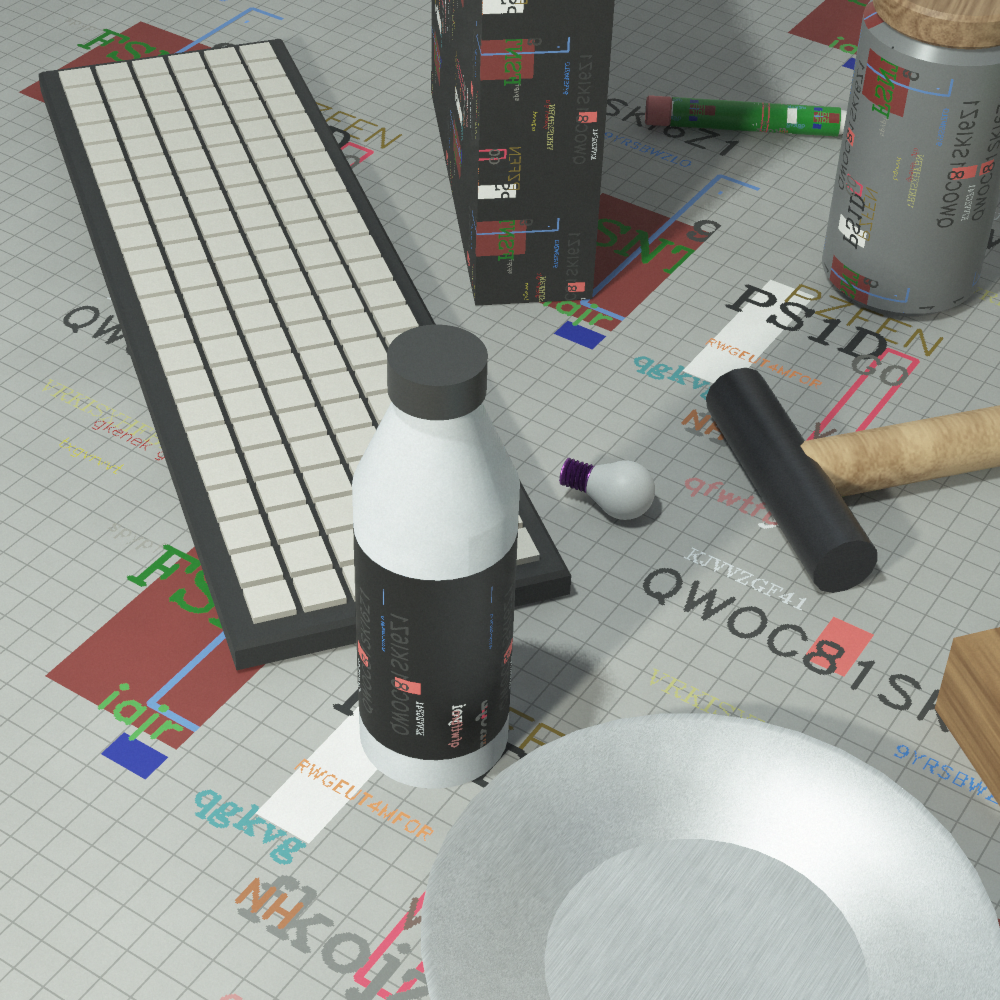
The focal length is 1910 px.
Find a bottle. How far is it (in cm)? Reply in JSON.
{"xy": [435, 567], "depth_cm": 58.9}
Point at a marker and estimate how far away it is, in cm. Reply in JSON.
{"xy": [744, 116], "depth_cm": 98.1}
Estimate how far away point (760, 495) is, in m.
0.767
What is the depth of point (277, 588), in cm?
70.6
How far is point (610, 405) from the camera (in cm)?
81.9
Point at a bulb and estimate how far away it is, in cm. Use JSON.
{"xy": [612, 486], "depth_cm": 75.0}
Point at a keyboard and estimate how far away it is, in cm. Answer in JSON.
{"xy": [251, 323], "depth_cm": 82.7}
